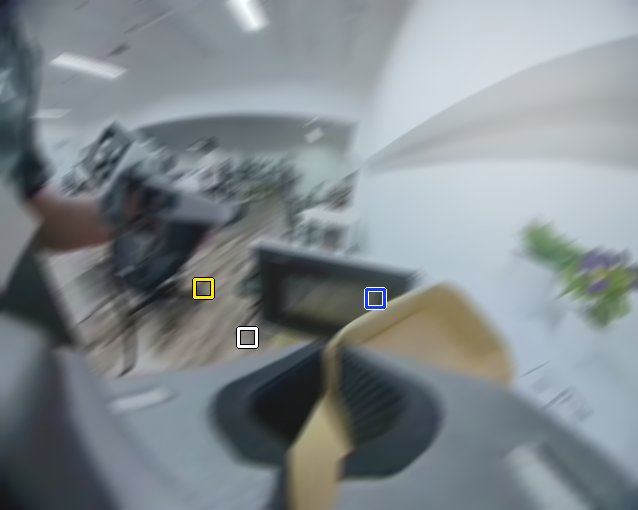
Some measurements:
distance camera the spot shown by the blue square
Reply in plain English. That's 1.3 ft.
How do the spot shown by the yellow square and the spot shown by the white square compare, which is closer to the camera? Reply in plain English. I'd say the spot shown by the white square.
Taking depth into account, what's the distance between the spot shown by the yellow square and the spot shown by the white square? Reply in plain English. Around 2.7 ft, point to point.
